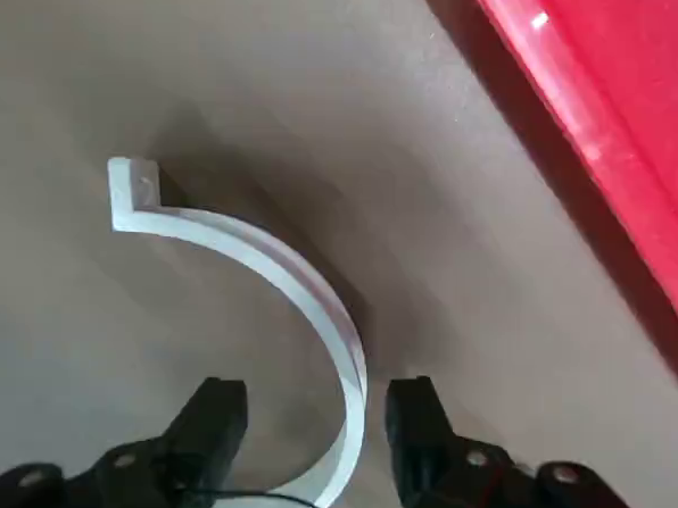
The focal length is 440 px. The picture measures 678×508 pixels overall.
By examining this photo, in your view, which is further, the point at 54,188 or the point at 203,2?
the point at 54,188

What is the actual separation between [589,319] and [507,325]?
0.104 ft

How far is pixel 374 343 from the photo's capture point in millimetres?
183

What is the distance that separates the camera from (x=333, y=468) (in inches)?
7.18

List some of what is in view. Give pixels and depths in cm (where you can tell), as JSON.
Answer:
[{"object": "larger drain pipe clamp", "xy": [265, 251], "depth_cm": 15.3}, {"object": "red tray", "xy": [616, 115]}]

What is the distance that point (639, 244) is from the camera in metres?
0.133

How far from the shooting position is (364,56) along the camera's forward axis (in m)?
0.148

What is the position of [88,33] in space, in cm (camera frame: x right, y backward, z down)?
(-8.7, -15.4, -7.7)

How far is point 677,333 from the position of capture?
6.64 inches

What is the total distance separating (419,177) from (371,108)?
0.030m

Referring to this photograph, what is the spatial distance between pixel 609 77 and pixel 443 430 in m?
0.125

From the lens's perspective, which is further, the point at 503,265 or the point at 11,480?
the point at 503,265

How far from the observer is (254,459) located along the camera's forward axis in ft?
0.684

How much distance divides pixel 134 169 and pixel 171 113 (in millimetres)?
26

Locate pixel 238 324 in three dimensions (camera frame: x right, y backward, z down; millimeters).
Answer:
(-42, -186, 30)

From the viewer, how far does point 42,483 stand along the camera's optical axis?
8.6 cm

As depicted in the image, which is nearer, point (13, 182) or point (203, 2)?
point (203, 2)

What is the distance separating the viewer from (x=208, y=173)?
0.166 metres
